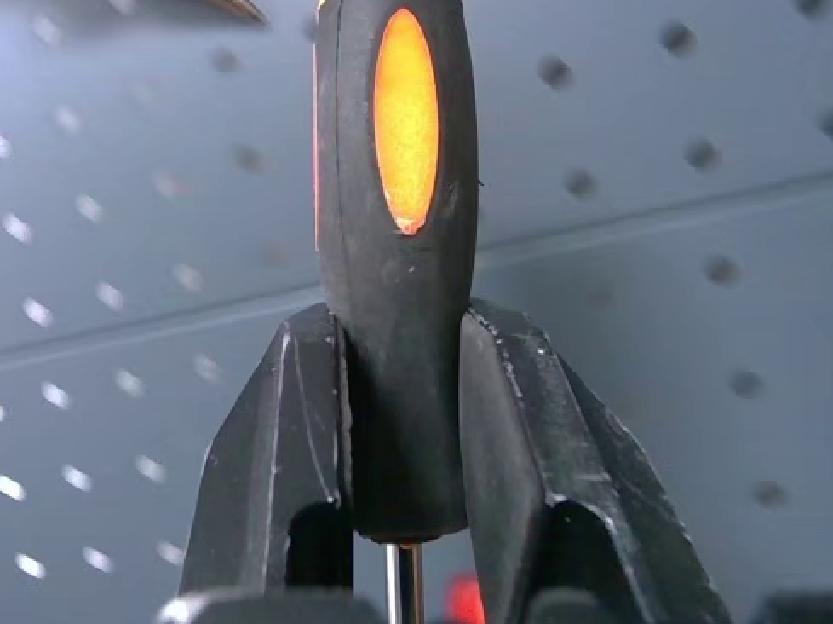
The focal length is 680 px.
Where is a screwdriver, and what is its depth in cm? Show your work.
Location: (401, 195)
Endpoints: (327, 293), (468, 291)
Apparent size = sqrt((468 - 327)**2 + (293 - 291)**2) = 141 px
Physical size ~ 1.9 cm
Distance = focal length * physical size / apparent size = 680 * 1.9 / 141 = 9.2 cm
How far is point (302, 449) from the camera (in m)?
0.067
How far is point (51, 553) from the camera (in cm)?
19.6
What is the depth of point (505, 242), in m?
0.149
